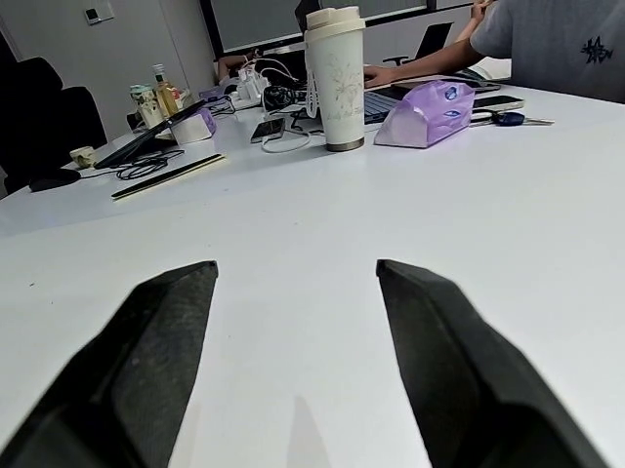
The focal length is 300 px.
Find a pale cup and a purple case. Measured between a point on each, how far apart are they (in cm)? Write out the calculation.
Pale cup: pixel (334, 78), depth: about 41.0 cm
Purple case: pixel (424, 112), depth: about 40.5 cm
Gap in the image plane: about 13.2 cm
Depth gap = 41.0 - 40.5 = 0.5 cm
Straight-line distance = sqrt(gap in the image plane^2 + depth gap^2) = sqrt(13.2^2 + 0.5^2) = 13.2 cm
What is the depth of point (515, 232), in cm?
24.0
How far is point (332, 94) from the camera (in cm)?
42.3
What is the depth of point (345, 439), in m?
0.13
